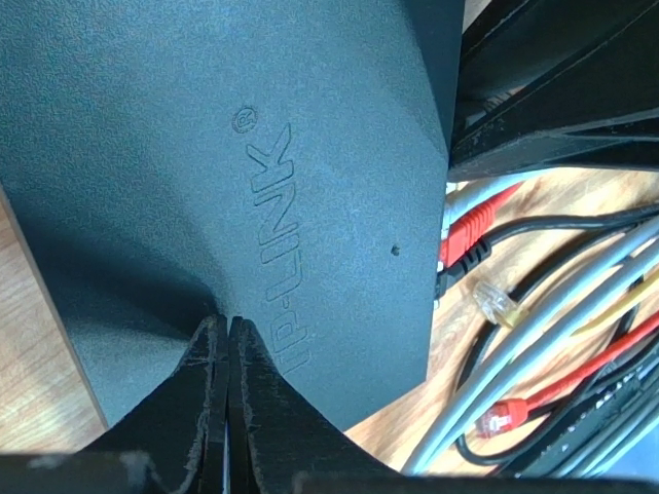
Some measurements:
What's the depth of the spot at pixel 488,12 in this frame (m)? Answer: The spot at pixel 488,12 appears at a camera distance of 0.153 meters.
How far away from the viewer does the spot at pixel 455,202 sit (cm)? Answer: Measured from the camera, the spot at pixel 455,202 is 20.0 centimeters away.
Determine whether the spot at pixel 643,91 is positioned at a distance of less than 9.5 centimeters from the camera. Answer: No
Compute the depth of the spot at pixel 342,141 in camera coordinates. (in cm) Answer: Relative to the camera, the spot at pixel 342,141 sits at a depth of 14.3 centimeters.
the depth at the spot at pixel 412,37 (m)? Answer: Relative to the camera, the spot at pixel 412,37 sits at a depth of 0.139 meters.
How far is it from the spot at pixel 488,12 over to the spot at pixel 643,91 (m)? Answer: The spot at pixel 488,12 and the spot at pixel 643,91 are 0.046 meters apart.
